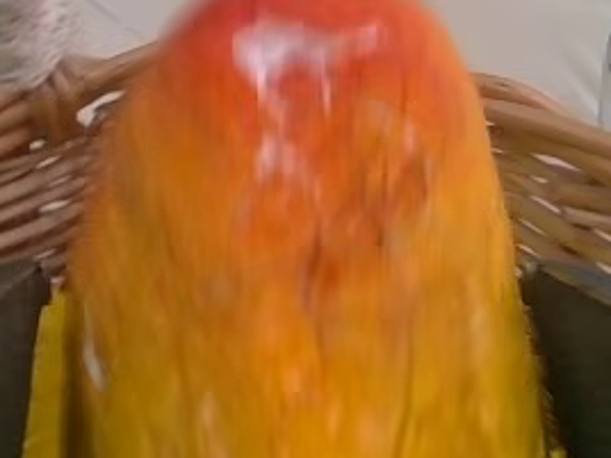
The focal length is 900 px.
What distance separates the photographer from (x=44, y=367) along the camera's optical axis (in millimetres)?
93

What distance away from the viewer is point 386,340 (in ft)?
0.277

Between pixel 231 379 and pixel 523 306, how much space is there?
34mm

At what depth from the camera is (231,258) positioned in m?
0.086

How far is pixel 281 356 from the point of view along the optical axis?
81 millimetres

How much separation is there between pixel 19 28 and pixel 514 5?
35.3 cm

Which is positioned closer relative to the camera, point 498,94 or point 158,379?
point 158,379

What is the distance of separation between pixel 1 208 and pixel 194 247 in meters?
0.112

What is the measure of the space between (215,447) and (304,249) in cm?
2.1

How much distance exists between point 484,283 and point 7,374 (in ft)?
0.155

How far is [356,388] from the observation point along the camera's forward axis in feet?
0.266

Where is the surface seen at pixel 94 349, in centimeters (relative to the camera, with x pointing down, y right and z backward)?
(1.2, -2.1, -8.8)

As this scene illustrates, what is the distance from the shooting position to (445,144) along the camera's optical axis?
9.8cm

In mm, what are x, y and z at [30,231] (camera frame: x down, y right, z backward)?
(0, -59, -190)

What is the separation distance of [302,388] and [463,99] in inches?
1.67

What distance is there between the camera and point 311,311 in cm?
8.4

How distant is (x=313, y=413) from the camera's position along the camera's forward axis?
0.259ft

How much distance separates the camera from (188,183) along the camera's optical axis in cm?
9.1

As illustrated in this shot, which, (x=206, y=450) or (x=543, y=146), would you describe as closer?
(x=206, y=450)

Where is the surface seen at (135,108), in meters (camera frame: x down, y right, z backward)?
(-0.014, -0.019, -0.101)
